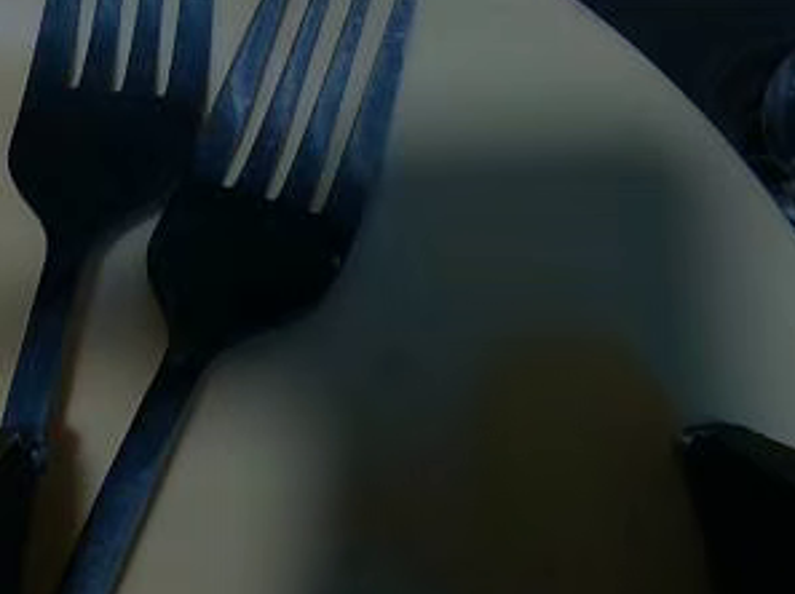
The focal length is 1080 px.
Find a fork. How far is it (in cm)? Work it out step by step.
Location: (100, 151)
Opposite edges: (21, 110), (188, 149)
Apparent size = √((188 − 21)² + (149 − 110)²) = 171 px
Actual size ≈ 2.1 cm
Depth = focal length × actual size ÷ apparent size = 1080 × 2.1 ÷ 171 = 13.3 cm
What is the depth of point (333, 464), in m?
0.115
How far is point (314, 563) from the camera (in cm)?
11.0
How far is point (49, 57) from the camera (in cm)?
13.4
